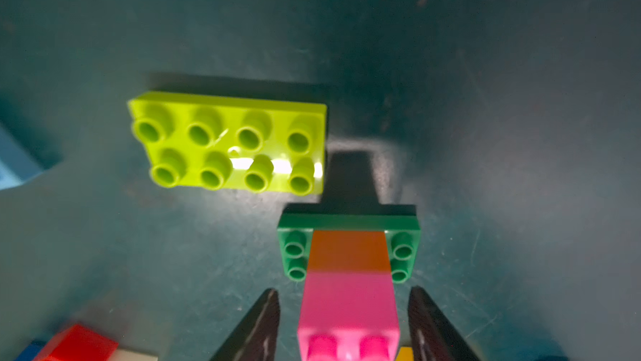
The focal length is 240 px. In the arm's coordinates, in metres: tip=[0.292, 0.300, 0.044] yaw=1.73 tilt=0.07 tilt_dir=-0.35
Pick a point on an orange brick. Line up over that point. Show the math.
Orange brick: at (349, 250)
Spot straight below the gripper: (338, 305)
Offset right in the picture ≈ 0.004 m
Offset up in the picture ≈ 0.017 m
Picture right, in the arm's axes = (cos(yaw), sin(yaw)) = (cos(1.73), sin(1.73)) = (-0.159, 0.987)
Picture up, in the arm's axes = (-sin(yaw), cos(yaw)) = (-0.987, -0.159)
Move = offset right × picture right + offset up × picture up = 0.004 × (-0.159, 0.987) + 0.017 × (-0.987, -0.159) = (-0.017, 0.001) m
New position = tip + move = (0.292, 0.300) + (-0.017, 0.001) = (0.275, 0.301) m
Length of the move = √((-0.017)² + 0.001²) = 0.017 m
Lined up before moving (within 0.02 m)? 0.017 < 0.02, so yes
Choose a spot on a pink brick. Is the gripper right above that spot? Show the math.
Pink brick: at (348, 313)
Spot straight below the gripper: (338, 305)
Offset right in the picture ≈ 0.003 m
Offset up in the picture ≈ 0.015 m (as if seen from straight overhead; perspective puts the point's pixel below the landing spot)
Picture right, in the arm's axes = (cos(yaw), sin(yaw)) = (cos(1.73), sin(1.73)) = (-0.159, 0.987)
Picture up, in the arm's axes = (-sin(yaw), cos(yaw)) = (-0.987, -0.159)
Move = offset right × picture right + offset up × picture up = 0.003 × (-0.159, 0.987) + 0.015 × (-0.987, -0.159) = (-0.015, 0.001) m
New position = tip + move = (0.292, 0.300) + (-0.015, 0.001) = (0.277, 0.301) m
Length of the move = √((-0.015)² + 0.001²) = 0.015 m
Lined up (within 0.02 m)? 0.015 < 0.02, so yes
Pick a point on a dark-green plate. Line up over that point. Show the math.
Dark-green plate: at (294, 250)
Spot straight below the gripper: (338, 305)
Offset right in the picture ≈ -0.021 m
Offset up in the picture ≈ 0.006 m
Picture right, in the arm's axes = (cos(yaw), sin(yaw)) = (cos(1.73), sin(1.73)) = (-0.159, 0.987)
Picture up, in the arm's axes = (-sin(yaw), cos(yaw)) = (-0.987, -0.159)
Move = offset right × picture right + offset up × picture up = -0.021 × (-0.159, 0.987) + 0.006 × (-0.987, -0.159) = (-0.003, -0.022) m
New position = tip + move = (0.292, 0.300) + (-0.003, -0.022) = (0.289, 0.278) m
Length of the move = √((-0.003)² + (-0.022)²) = 0.022 m
Lined up before moving (within 0.02 m)? 0.022 ≥ 0.02, so no
